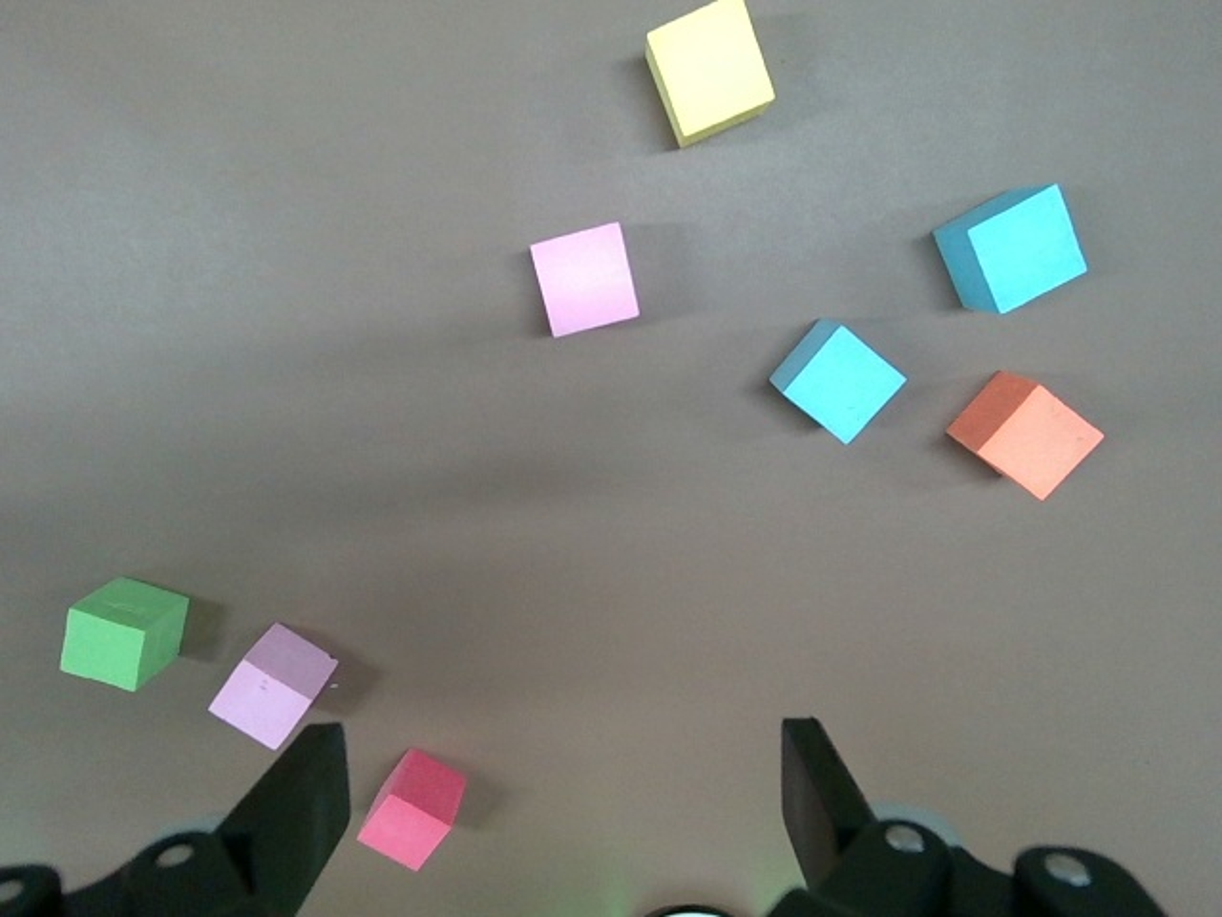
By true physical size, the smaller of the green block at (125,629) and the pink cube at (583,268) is the pink cube.
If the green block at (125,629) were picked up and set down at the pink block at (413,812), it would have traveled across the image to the right.
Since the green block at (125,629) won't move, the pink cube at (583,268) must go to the left in the image to meet it.
